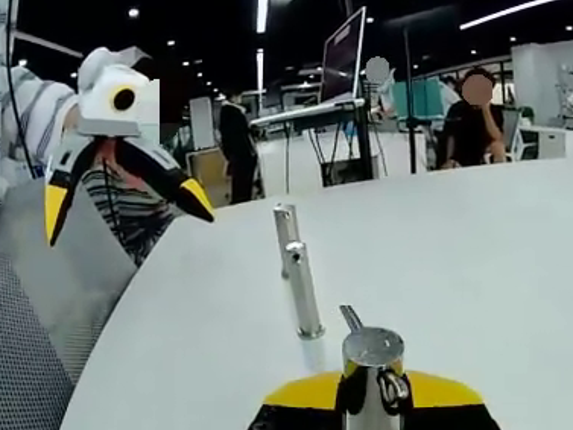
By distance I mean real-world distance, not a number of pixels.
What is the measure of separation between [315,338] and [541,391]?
0.142 meters

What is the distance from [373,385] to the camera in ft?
0.291

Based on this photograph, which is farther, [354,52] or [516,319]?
[354,52]

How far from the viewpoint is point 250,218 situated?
52.8 centimetres

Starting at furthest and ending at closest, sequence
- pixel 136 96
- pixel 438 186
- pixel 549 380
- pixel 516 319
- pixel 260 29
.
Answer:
pixel 260 29 > pixel 438 186 > pixel 136 96 > pixel 516 319 > pixel 549 380

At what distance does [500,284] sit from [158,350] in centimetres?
27.0

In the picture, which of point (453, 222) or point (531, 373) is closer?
point (531, 373)

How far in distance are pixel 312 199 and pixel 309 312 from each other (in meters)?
0.395

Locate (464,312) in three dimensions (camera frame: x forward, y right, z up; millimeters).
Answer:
(190, 120, -68)

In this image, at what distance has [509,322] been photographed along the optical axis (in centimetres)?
16.4

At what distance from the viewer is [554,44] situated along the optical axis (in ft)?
11.647

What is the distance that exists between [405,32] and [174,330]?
2050 millimetres

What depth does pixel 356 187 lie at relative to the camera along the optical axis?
24.57 inches

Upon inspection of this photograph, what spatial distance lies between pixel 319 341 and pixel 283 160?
2.014 m

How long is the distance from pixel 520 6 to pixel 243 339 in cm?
507.6

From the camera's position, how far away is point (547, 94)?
12.756 feet

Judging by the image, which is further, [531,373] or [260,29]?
[260,29]

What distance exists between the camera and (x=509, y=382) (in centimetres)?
12.0

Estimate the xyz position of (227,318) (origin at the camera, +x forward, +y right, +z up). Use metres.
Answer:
(0.244, -0.049, -0.080)

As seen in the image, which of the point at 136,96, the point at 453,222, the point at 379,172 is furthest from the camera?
the point at 379,172

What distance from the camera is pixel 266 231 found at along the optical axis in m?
0.445

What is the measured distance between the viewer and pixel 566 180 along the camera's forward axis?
1.591ft

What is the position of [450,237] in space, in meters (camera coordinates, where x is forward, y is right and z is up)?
(0.315, 0.176, -0.024)
